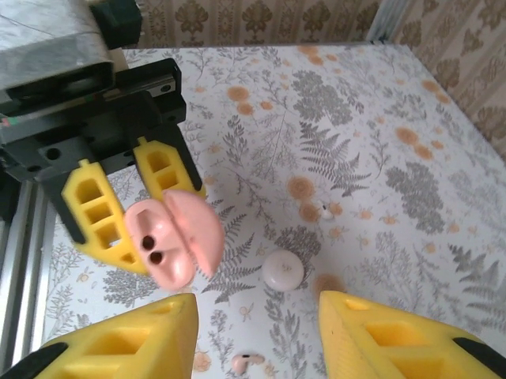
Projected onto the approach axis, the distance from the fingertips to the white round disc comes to 211 millimetres.
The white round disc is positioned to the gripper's right.
